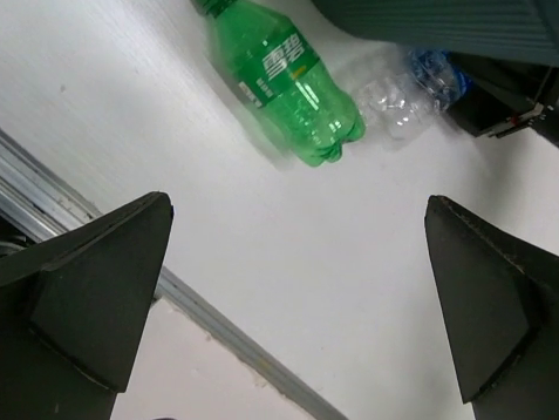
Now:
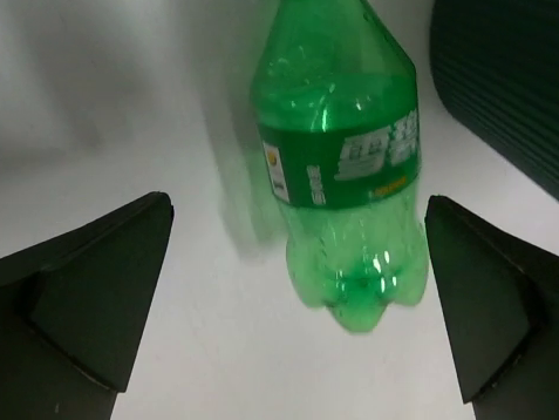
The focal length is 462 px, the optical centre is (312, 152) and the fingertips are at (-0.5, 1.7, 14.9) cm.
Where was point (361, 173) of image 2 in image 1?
[279, 71]
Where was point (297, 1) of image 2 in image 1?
[220, 15]
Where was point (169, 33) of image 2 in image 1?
[176, 57]
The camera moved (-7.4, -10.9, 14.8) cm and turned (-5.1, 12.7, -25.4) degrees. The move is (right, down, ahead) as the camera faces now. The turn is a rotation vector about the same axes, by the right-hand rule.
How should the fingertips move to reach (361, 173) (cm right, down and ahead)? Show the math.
In image 1: (279, 71)
Lens distortion: small
With the camera's turn undone = (279, 71) rotated by (5.1, -12.7, 25.4) degrees = (224, -4)
Shift in y = -4 - 173 = -177 px
Pixels from centre = -4 - 152 = -156 px
Depth = (focal length * move down - pixels from centre * move ahead) / shift = (462 * (-10.9) - (-156) * 14.8) / (-177) = (-5035.8 - (-2308.8)) / (-177) = -2727 / (-177) = 15.4 cm
Right of the camera = (x - centre x) * depth / focal length = (361 - 312) * 15.4 / 462 = 1.6 cm
Down from the camera = (y - centre y) * depth / focal length = (173 - 152) * 15.4 / 462 = 0.7 cm
Offset = (right, down, depth) - fingertips = (1.6, 0.7, 15.4) - (-0.5, 1.7, 14.9) = (2.1, -1.0, 0.5) cm
Would the fingertips close on that exact spot? maybe
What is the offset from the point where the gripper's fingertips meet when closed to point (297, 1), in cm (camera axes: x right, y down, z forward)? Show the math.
In image 1: (220, 15)
Lens distortion: small
With the camera's turn undone = (220, 15) rotated by (5.1, -12.7, 25.4) degrees = (191, -92)
Shift in x = 191 - 297 = -106 px
Pixels from centre = 191 - 312 = -121 px
Depth = (focal length * move right - pixels from centre * move ahead) / shift = (462 * (-7.4) - (-121) * 14.8) / (-106) = (-3418.8 - (-1790.8)) / (-106) = -1628 / (-106) = 15.4 cm
Right of the camera = (x - centre x) * depth / focal length = (297 - 312) * 15.4 / 462 = -0.5 cm
Down from the camera = (y - centre y) * depth / focal length = (1 - 152) * 15.4 / 462 = -5.0 cm
Offset = (right, down, depth) - fingertips = (-0.5, -5.0, 15.4) - (-0.5, 1.7, 14.9) = (0.0, -6.7, 0.5) cm
Would the fingertips close on that exact spot? no
